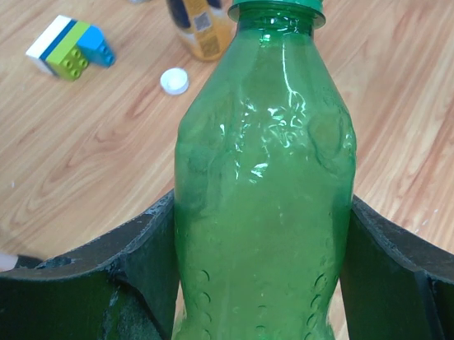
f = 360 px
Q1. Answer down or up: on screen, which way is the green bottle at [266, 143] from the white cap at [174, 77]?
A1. down

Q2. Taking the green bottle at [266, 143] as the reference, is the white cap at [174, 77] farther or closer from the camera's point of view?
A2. farther

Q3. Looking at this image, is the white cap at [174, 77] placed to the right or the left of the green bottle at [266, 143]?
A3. left

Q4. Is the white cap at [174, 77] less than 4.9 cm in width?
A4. yes

